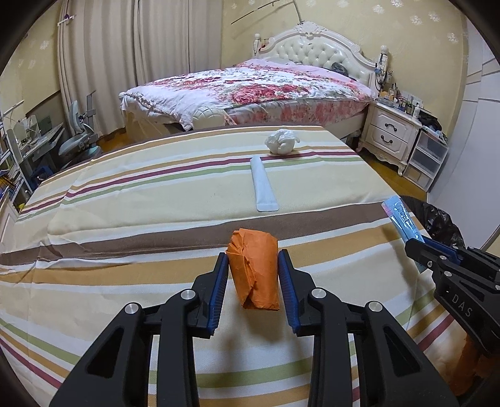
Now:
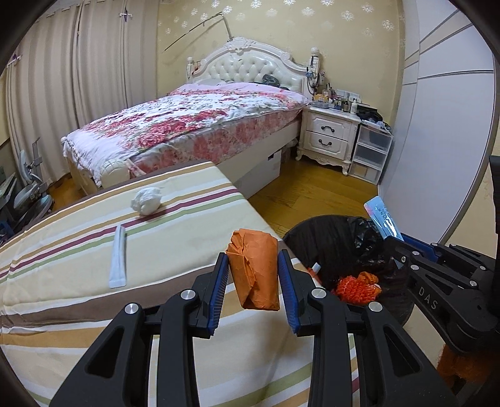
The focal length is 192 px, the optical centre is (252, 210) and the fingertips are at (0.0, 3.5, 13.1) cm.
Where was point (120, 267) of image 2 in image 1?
[269, 192]
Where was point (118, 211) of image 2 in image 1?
[239, 147]
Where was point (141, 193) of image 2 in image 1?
[281, 132]
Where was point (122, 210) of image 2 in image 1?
[244, 147]
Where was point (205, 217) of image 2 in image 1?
[340, 166]
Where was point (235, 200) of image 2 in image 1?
[359, 160]
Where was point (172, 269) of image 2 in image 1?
[326, 201]
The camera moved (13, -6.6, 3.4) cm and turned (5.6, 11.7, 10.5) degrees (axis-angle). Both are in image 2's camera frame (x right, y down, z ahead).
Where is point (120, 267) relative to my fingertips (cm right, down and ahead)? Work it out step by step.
Same point in image 1: (269, 192)
Lens distortion: too large to triangulate
Estimated depth ≈ 18.2 cm
Right of the camera ≈ -15.8 cm
Down from the camera ≈ 6.8 cm
From the fingertips = (right, down, depth) - fingertips = (-15.8, 6.8, 18.2) - (0.0, 3.5, 13.1) = (-15.8, 3.3, 5.1) cm
Is that point where the fingertips would close? no
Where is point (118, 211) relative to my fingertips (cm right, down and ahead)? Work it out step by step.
Same point in image 1: (239, 147)
Lens distortion: too large to triangulate
Estimated depth ≈ 26.7 cm
Right of the camera ≈ -22.6 cm
Down from the camera ≈ 0.1 cm
From the fingertips = (right, down, depth) - fingertips = (-22.6, 0.1, 26.7) - (0.0, 3.5, 13.1) = (-22.6, -3.4, 13.6) cm
Is that point where the fingertips would close? no
